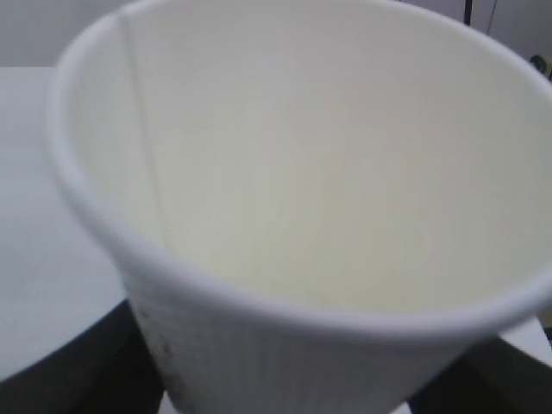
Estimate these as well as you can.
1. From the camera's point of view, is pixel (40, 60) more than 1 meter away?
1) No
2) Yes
1
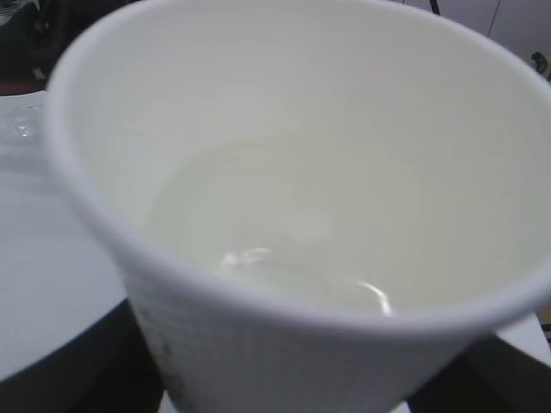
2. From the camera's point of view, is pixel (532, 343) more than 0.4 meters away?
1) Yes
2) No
2
